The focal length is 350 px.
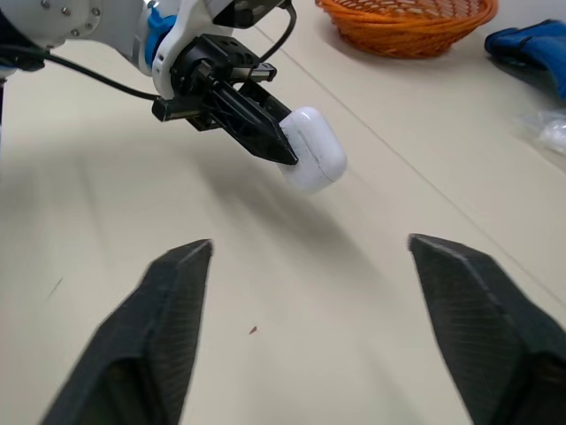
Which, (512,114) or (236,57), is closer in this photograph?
(236,57)

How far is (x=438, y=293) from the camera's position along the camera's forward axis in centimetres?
8.7

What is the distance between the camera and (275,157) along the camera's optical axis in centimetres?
23.5

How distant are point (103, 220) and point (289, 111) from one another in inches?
7.26

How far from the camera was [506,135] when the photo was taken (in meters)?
0.432

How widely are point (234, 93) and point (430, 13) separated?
0.556 m

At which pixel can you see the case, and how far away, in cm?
(311, 150), 22.8 cm

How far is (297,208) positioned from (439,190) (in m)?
0.154

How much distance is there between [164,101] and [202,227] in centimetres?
11.0

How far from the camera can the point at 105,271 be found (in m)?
0.265

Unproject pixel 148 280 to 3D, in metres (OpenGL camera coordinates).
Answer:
(-0.029, -0.015, -0.075)

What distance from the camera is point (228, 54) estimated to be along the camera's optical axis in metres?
0.237

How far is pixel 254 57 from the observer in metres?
0.257

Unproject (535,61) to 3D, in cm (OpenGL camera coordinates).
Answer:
(36.2, 21.4, -48.9)

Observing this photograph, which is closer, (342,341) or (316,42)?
(342,341)

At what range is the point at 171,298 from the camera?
0.222 feet

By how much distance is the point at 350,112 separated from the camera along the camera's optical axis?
44.4cm

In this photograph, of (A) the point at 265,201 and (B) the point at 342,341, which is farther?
(A) the point at 265,201
